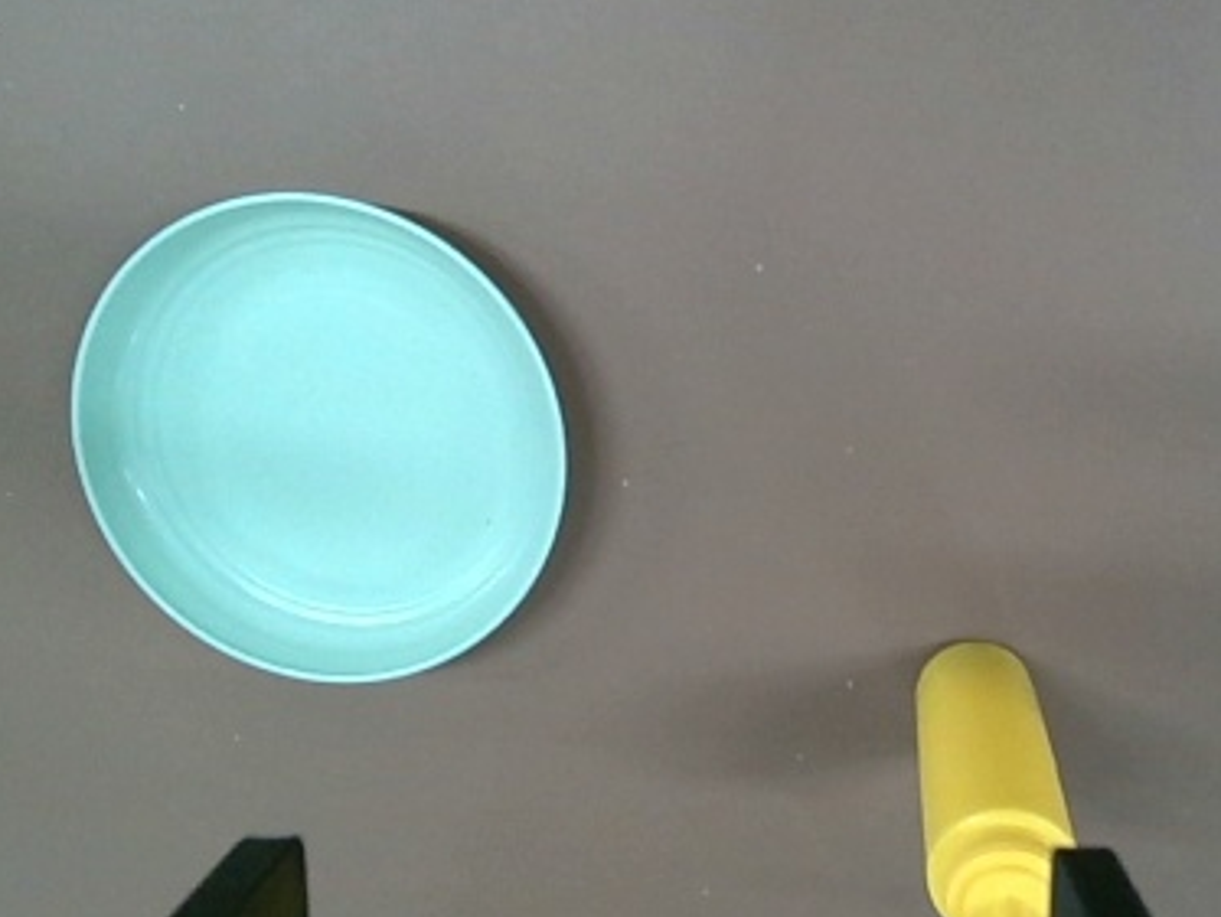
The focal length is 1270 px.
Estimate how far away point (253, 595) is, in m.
0.522
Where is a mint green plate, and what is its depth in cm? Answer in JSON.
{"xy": [318, 409], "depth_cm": 50.7}
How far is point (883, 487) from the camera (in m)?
0.501
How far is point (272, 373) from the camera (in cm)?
50.4
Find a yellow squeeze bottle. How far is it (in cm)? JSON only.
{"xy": [984, 758], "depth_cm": 39.6}
